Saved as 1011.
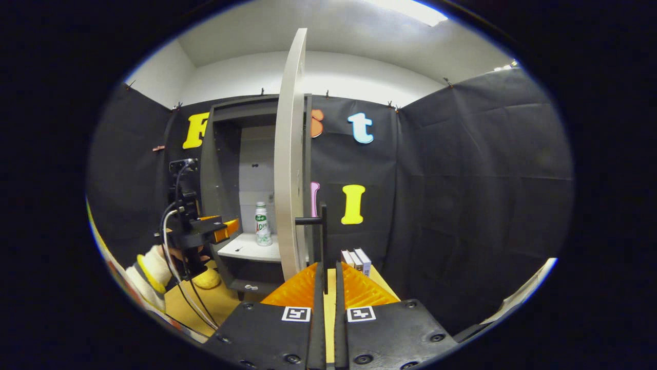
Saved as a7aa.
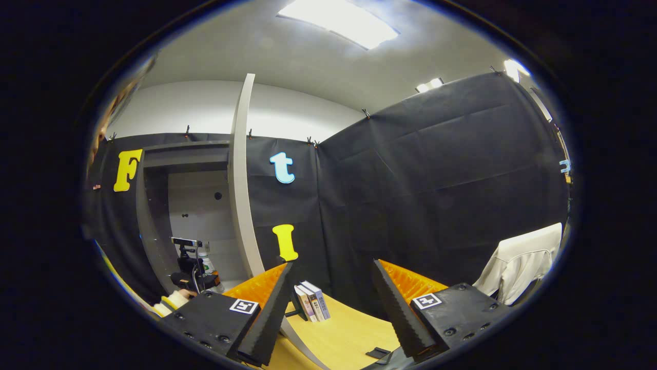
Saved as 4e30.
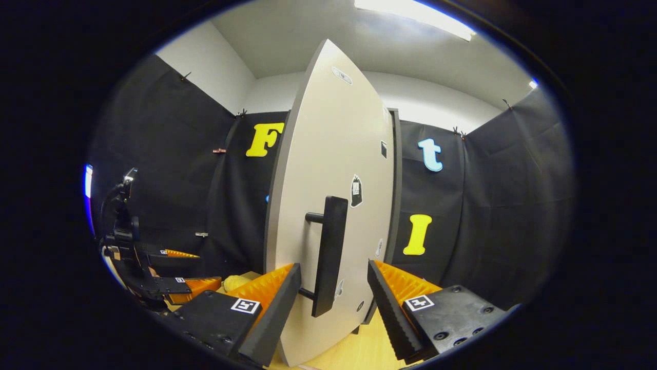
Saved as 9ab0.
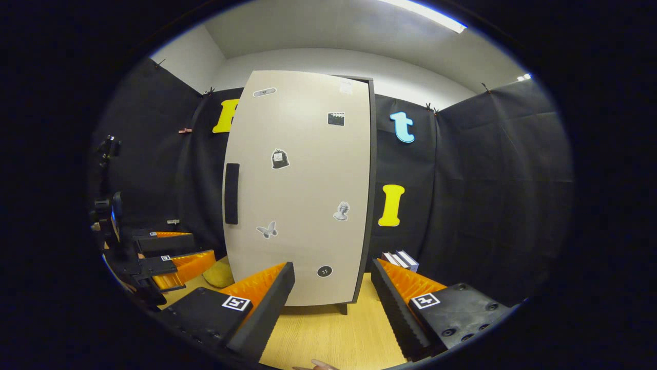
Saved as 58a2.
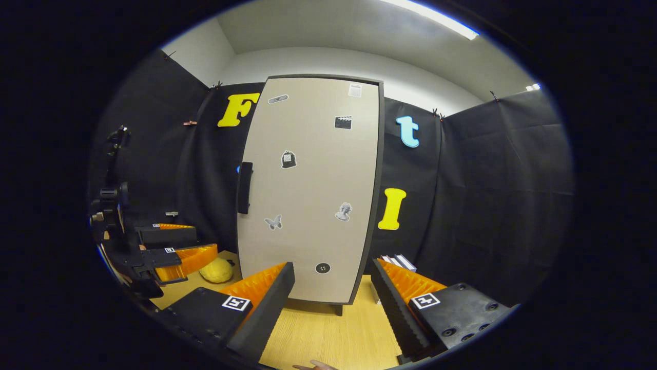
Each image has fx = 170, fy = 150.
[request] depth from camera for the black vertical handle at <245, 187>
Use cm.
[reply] Somewhere near 32.4 centimeters.
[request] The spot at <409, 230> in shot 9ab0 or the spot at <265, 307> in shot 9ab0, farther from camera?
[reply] The spot at <409, 230> in shot 9ab0 is further away.
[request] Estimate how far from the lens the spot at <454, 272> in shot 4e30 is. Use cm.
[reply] Approximately 58.3 centimeters.
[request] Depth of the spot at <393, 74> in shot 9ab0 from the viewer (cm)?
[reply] 85.0 centimeters from the camera.
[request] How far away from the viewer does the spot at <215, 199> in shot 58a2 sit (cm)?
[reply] 68.6 centimeters from the camera.
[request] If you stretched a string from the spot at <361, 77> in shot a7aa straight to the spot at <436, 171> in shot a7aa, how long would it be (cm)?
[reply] Just about 136.4 centimeters.
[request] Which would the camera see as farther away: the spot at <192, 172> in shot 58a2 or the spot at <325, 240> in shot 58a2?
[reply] It's the spot at <192, 172> in shot 58a2.
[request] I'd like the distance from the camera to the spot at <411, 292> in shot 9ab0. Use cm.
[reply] It's 7.7 centimeters away.
